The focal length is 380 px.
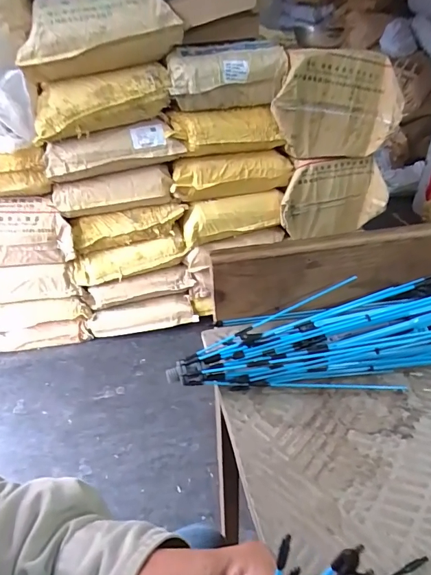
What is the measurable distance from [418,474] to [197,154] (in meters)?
1.141

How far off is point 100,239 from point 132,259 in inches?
5.18

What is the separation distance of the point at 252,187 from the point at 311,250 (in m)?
0.982

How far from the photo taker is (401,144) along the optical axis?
2.558m

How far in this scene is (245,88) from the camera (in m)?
1.185

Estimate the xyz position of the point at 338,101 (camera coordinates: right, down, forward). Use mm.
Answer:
(388, -590, 1215)

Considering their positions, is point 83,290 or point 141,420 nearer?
point 141,420

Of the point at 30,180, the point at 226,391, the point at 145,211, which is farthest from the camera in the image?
the point at 145,211

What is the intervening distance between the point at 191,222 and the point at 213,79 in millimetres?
450

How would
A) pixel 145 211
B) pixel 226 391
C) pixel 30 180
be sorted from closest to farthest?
pixel 226 391 → pixel 30 180 → pixel 145 211

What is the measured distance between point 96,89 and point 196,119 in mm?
308

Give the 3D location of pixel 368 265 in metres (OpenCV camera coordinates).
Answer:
(0.180, -0.026, 0.452)

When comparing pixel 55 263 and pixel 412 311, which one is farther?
pixel 55 263

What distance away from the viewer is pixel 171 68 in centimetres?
110.6

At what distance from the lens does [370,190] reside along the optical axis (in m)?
1.415

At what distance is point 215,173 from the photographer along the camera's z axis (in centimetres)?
128.7

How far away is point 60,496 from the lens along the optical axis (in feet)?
0.830

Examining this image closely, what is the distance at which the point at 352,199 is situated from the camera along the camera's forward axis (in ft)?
4.697

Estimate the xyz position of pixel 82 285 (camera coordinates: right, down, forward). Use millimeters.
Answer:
(-482, -9, 1388)

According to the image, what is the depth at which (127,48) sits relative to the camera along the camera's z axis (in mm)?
1081

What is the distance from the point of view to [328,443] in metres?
0.335

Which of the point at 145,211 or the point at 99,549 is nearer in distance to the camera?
the point at 99,549

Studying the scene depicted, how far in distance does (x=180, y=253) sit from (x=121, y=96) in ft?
1.764
